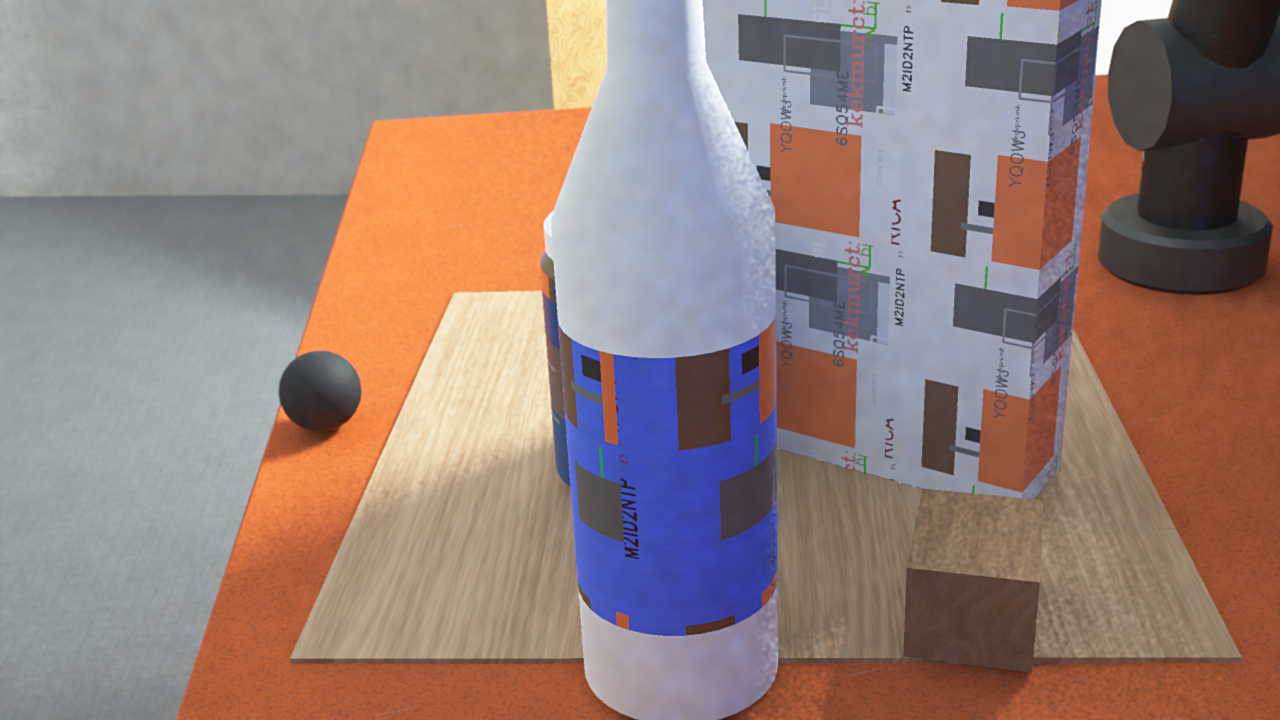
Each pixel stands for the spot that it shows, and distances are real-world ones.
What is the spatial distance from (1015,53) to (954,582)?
209 mm

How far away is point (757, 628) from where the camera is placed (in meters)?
0.535

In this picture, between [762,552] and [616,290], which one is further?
[762,552]

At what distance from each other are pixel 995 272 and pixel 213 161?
9.888 ft

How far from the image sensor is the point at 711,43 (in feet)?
2.148

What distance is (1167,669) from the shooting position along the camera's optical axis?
0.558m

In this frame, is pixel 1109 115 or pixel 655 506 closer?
pixel 655 506

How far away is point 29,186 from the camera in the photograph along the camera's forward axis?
3456 millimetres

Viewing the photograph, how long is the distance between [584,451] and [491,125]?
821 millimetres

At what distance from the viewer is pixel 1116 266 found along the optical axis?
899mm

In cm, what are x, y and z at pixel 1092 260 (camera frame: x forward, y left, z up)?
(93.5, -29.1, 6.4)

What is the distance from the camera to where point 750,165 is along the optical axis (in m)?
0.478

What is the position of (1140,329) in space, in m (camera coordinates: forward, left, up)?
(0.837, -0.288, 0.018)

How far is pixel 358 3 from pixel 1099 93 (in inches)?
87.17

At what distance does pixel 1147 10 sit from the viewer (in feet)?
9.820

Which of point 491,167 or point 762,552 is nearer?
point 762,552

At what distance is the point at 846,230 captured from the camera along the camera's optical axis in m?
0.651
